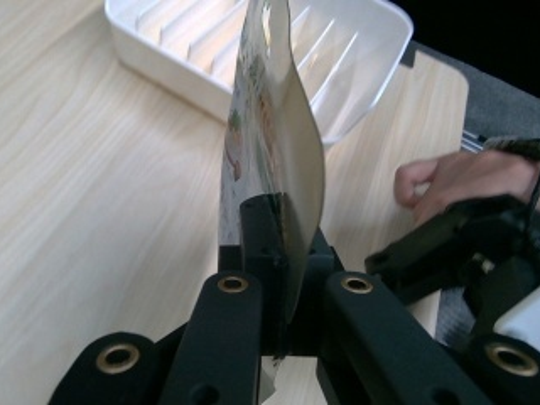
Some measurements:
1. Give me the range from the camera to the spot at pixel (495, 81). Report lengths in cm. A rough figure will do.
Roughly 167 cm
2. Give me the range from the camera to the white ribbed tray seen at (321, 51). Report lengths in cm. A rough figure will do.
Roughly 37 cm
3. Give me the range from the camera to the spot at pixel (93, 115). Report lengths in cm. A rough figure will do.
Roughly 30 cm
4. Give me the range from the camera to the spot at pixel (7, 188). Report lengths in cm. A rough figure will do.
Roughly 25 cm
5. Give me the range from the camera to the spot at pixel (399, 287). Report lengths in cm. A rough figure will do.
Roughly 21 cm
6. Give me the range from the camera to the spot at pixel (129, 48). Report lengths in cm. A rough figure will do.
Roughly 30 cm
